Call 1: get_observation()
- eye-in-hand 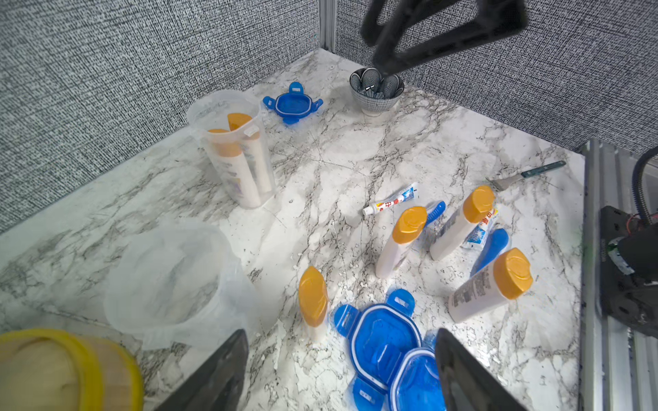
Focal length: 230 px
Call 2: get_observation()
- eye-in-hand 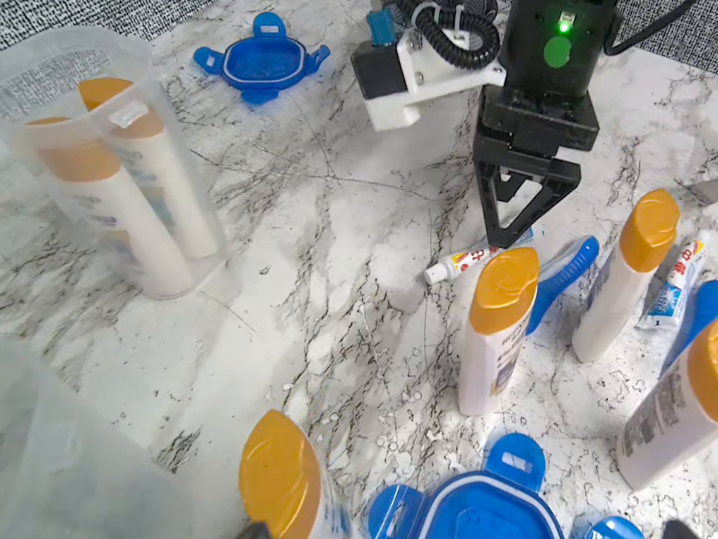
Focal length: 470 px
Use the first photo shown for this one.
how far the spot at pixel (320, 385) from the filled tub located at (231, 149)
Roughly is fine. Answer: Going straight from the spot at pixel (320, 385) to the filled tub located at (231, 149) covers 258 mm.
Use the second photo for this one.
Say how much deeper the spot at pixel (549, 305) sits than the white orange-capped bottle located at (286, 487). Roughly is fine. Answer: Taking the white orange-capped bottle located at (286, 487) as the reference, the spot at pixel (549, 305) is farther away by 152 mm.
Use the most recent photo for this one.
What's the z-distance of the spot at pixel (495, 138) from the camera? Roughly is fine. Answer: The spot at pixel (495, 138) lies at roughly 258 mm from the camera.
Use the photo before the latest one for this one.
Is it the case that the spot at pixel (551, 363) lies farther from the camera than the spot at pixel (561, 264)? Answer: no
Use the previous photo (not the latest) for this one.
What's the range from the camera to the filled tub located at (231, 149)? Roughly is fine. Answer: Seen from the camera, the filled tub located at (231, 149) lies at a depth of 260 mm.
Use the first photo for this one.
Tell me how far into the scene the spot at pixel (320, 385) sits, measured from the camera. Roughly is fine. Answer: The camera sees the spot at pixel (320, 385) at a depth of 241 mm.
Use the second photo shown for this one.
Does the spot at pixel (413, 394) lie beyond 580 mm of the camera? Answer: no
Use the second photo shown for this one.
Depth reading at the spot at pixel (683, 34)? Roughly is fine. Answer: Looking through the camera, the spot at pixel (683, 34) is about 522 mm away.
